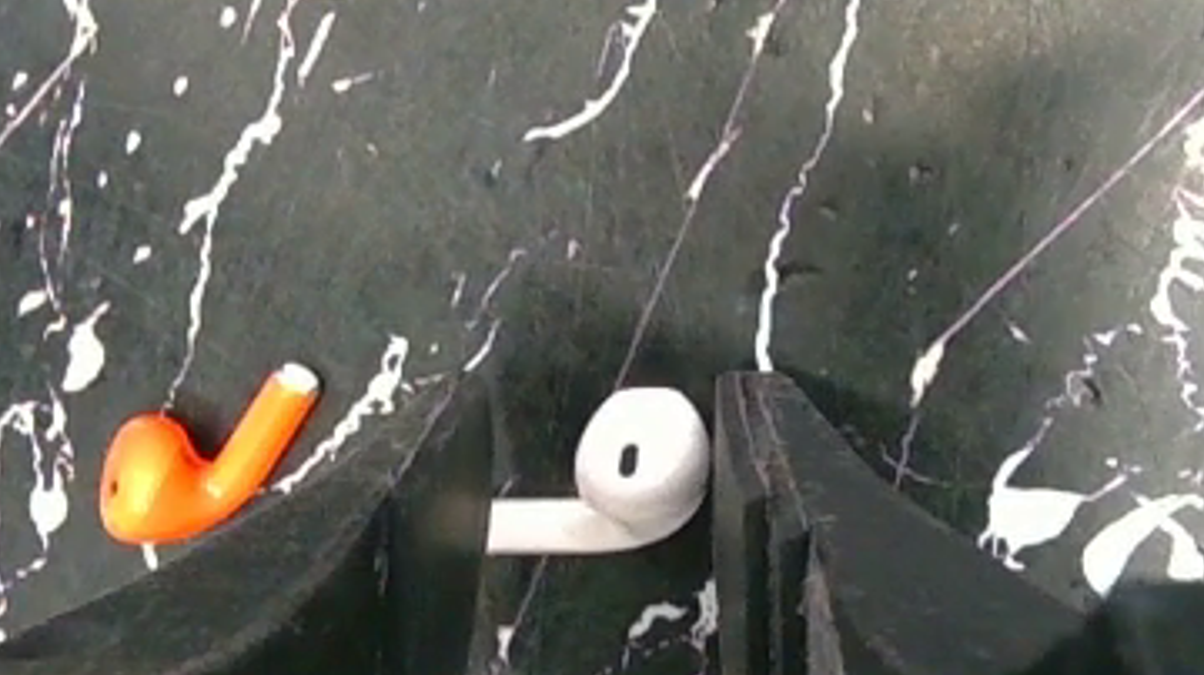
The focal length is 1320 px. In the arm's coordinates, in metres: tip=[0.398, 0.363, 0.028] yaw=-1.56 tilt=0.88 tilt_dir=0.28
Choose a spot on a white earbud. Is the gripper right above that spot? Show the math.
White earbud: at (643, 456)
Going straight down, the gripper lands at: (609, 393)
Offset right in the picture ≈ 0.005 m
Offset up in the picture ≈ -0.007 m
Picture right, in the arm's axes = (cos(yaw), sin(yaw)) = (cos(-1.56), sin(-1.56)) = (0.011, -1.000)
Picture up, in the arm's axes = (-sin(yaw), cos(yaw)) = (1.000, 0.011)
Move = offset right × picture right + offset up × picture up = 0.005 × (0.011, -1.000) + (-0.007) × (1.000, 0.011) = (-0.007, -0.005) m
Goal = tip + move = (0.398, 0.363) + (-0.007, -0.005) = (0.391, 0.358) m
Distance to move = √((-0.007)² + (-0.005)²) = 0.009 m
Lined up (within 0.02 m)? 0.009 < 0.02, so yes
